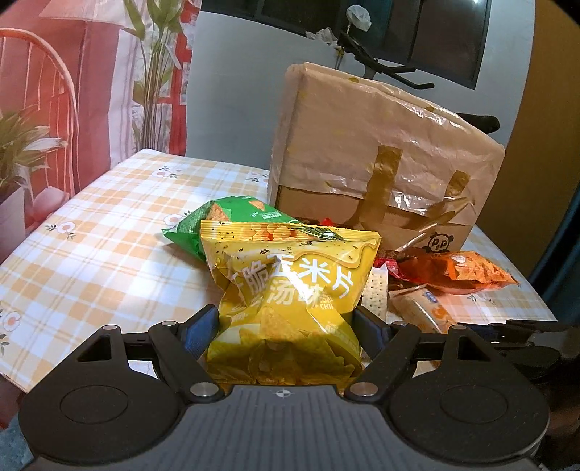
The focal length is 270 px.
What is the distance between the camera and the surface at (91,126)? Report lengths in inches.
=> About 15.4 inches from the camera.
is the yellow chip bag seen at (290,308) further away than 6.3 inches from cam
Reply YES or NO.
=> NO
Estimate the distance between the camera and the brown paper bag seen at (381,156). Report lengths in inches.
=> I'd say 10.5 inches.
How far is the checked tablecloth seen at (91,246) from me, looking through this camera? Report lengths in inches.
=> It's roughly 10.8 inches from the lens.
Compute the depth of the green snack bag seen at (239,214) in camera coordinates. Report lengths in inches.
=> Maybe 10.3 inches.
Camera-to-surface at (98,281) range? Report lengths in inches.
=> Close to 9.3 inches.
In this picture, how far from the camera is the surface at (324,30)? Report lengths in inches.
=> It's about 51.9 inches away.
